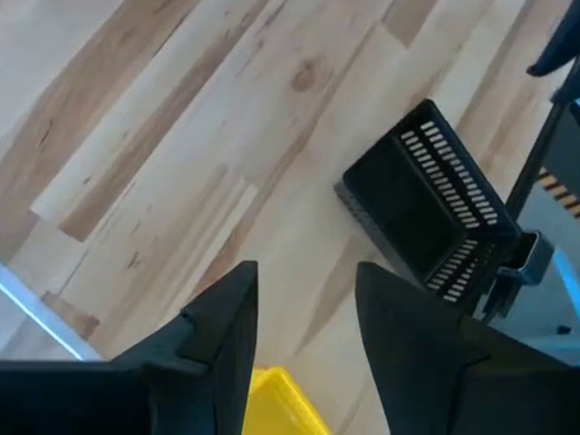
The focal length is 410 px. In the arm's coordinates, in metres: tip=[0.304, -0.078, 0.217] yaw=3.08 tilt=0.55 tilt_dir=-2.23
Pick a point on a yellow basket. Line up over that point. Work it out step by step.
Yellow basket: pixel (281, 414)
Where the gripper would land: (194, 261)
Gap right in the picture ≈ 0.067 m
Gap up in the picture ≈ -0.121 m
Picture right, in the arm's axes = (cos(yaw), sin(yaw)) = (cos(3.08), sin(3.08)) = (-0.998, 0.062)
Picture up, in the arm's axes = (-sin(yaw), cos(yaw)) = (-0.062, -0.998)
Move = gap right × picture right + gap up × picture up = 0.067 × (-0.998, 0.062) + (-0.121) × (-0.062, -0.998) = (-0.059, 0.125) m
Target = tip + move = (0.304, -0.078) + (-0.059, 0.125) = (0.245, 0.047) m
Length of the move = √((-0.059)² + 0.125²) = 0.138 m
Lined up already (within 0.02 m)? 0.138 ≥ 0.02, so no
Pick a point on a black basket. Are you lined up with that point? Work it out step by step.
Black basket: pixel (419, 195)
Where the gripper would land: (194, 261)
Gap right in the picture ≈ 0.215 m
Gap up in the picture ≈ 0.060 m
Picture right, in the arm's axes = (cos(yaw), sin(yaw)) = (cos(3.08), sin(3.08)) = (-0.998, 0.062)
Picture up, in the arm's axes = (-sin(yaw), cos(yaw)) = (-0.062, -0.998)
Move = gap right × picture right + gap up × picture up = 0.215 × (-0.998, 0.062) + 0.060 × (-0.062, -0.998) = (-0.218, -0.047) m
Target = tip + move = (0.304, -0.078) + (-0.218, -0.047) = (0.086, -0.125) m
Length of the move = √((-0.218)² + (-0.047)²) = 0.223 m
Lined up (within 0.02 m)? 0.223 ≥ 0.02, so no
